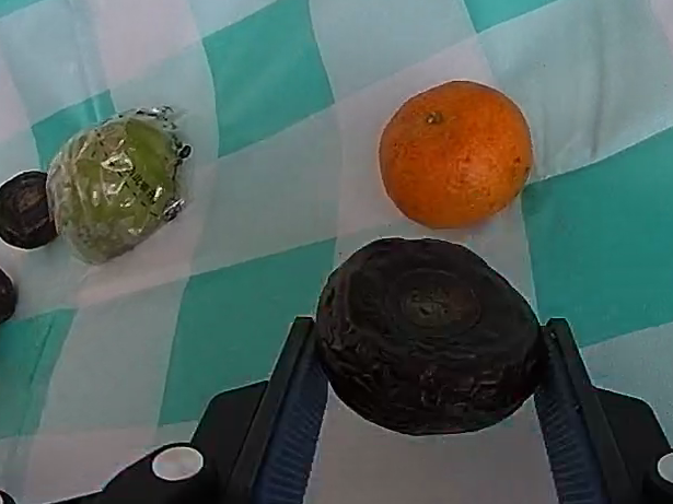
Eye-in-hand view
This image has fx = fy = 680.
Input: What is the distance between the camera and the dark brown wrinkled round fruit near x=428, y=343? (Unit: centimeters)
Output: About 11.0 cm
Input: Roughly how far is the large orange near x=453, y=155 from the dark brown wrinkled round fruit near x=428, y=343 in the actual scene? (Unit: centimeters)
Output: About 7.0 cm
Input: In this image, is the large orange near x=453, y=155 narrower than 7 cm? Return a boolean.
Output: True
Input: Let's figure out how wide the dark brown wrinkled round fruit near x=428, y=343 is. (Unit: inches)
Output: About 1.5 in
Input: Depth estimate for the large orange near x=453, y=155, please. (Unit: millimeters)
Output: About 172 mm
